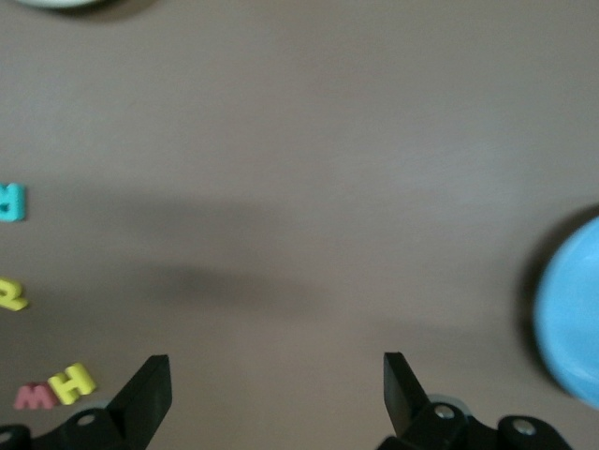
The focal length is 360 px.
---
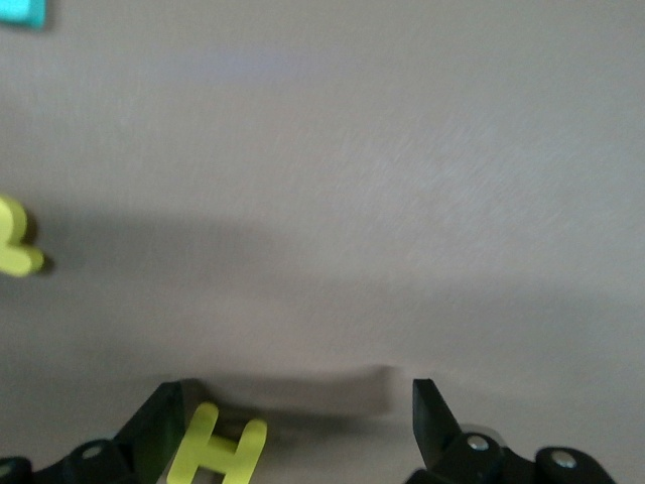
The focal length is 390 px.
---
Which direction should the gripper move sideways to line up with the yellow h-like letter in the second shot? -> left
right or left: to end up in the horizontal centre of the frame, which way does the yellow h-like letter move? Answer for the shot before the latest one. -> right
